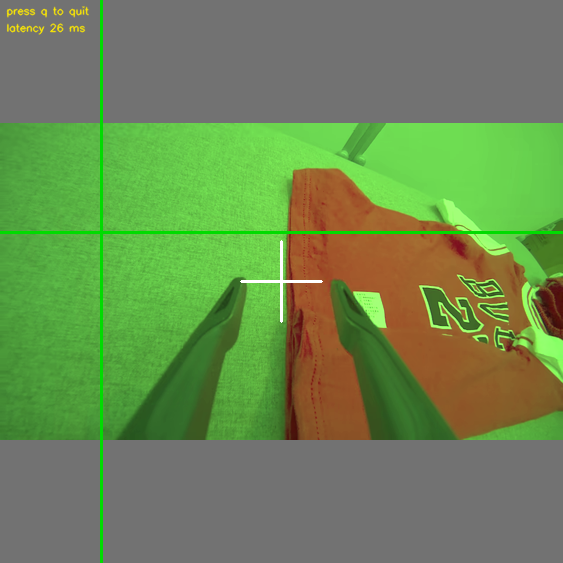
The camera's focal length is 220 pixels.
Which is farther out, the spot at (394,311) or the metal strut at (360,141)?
metal strut at (360,141)
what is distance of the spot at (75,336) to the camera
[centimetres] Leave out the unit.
10.3
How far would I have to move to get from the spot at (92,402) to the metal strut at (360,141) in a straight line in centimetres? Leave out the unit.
66.7
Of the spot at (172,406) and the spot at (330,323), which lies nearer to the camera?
spot at (172,406)
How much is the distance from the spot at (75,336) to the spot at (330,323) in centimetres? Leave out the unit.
14.6
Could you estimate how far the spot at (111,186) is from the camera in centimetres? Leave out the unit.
14.4
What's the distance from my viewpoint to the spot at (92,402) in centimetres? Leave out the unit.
9.6
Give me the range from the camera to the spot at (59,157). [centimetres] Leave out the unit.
14.0
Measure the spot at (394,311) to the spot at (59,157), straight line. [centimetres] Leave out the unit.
28.0
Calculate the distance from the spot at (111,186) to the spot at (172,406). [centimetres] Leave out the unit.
15.7
